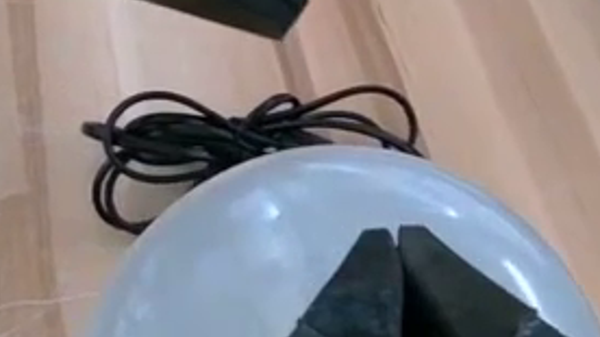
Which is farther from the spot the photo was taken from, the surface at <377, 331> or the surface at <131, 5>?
The surface at <131, 5>
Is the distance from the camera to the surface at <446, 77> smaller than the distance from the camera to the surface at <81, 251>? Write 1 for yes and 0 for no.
0
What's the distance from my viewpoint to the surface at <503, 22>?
About 36.3cm
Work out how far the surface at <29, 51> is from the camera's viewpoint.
About 32.0cm
